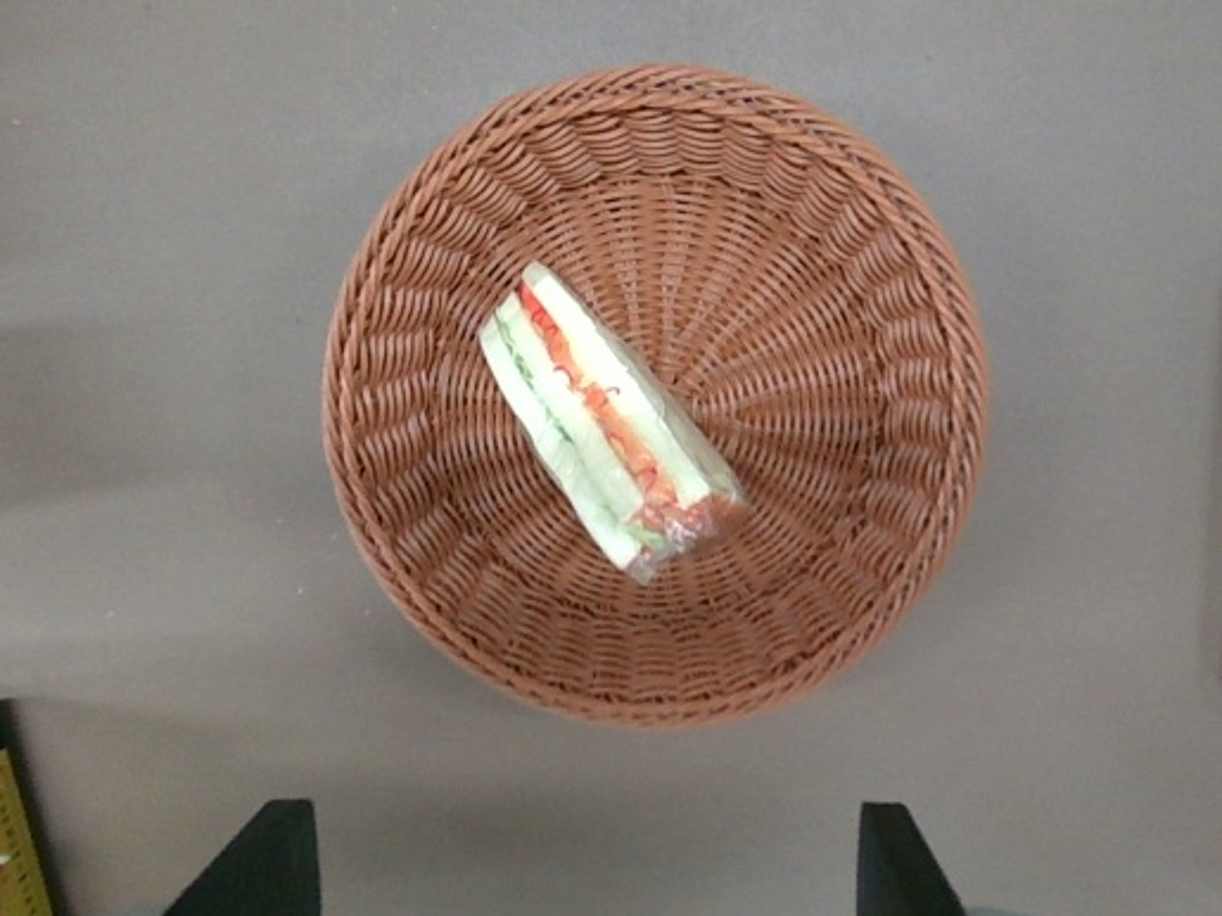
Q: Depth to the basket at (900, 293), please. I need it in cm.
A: 40.8 centimeters
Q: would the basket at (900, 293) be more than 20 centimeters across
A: yes
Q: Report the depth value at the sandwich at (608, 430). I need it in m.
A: 0.361 meters
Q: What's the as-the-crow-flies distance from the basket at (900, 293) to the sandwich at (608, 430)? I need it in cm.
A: 15.0 centimeters
